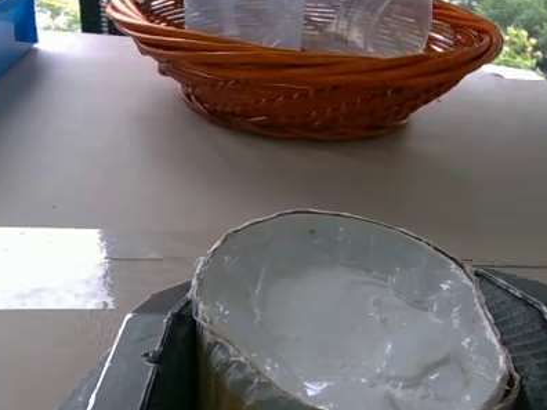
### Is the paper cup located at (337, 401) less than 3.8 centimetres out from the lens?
no

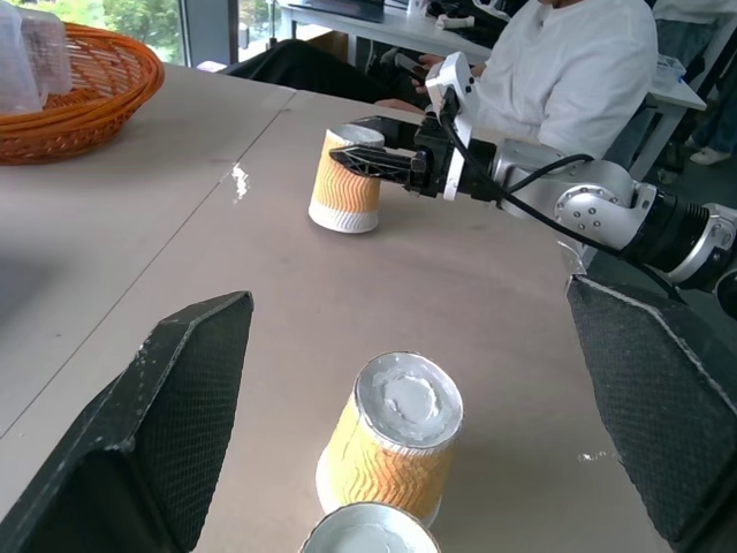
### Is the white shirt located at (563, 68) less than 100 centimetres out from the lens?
yes

